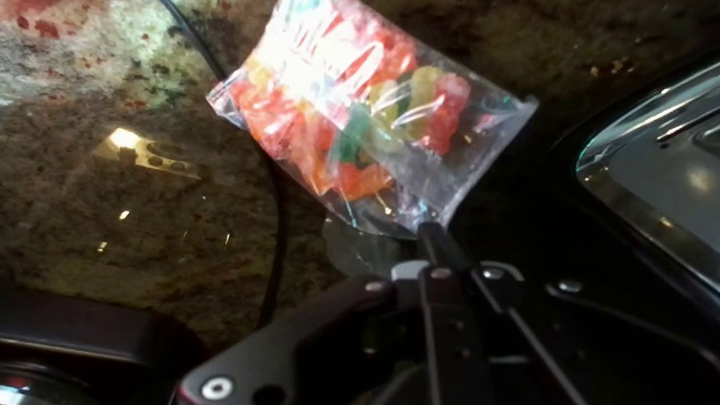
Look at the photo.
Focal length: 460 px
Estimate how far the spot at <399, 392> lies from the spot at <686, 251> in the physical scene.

Just about 140 mm.

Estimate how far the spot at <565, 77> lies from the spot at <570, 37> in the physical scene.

Just about 21 mm.

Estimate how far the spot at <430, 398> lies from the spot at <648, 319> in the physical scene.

Just about 64 mm.

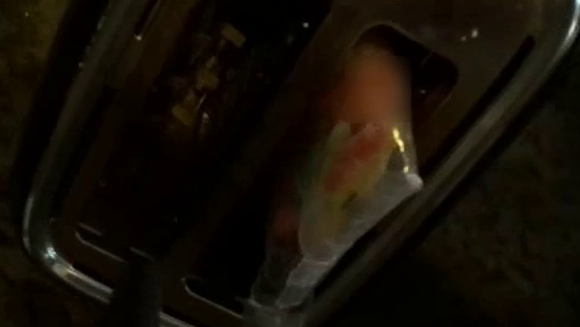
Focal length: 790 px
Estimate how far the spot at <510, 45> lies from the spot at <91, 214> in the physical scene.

Just about 166 mm.

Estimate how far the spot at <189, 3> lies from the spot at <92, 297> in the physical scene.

Just about 135 mm.

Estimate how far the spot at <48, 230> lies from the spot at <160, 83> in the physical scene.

Just about 83 mm.

